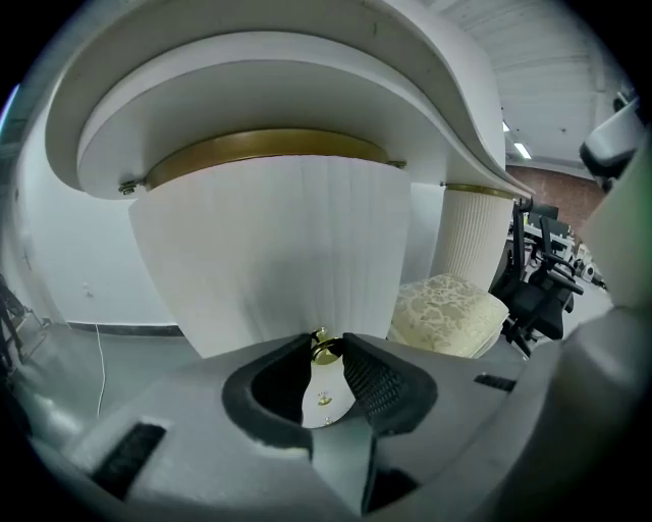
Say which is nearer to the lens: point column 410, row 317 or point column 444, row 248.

Point column 410, row 317.

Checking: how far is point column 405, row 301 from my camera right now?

364 mm.

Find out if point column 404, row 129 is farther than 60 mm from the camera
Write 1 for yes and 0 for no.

1

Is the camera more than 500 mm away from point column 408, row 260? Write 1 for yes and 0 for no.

1

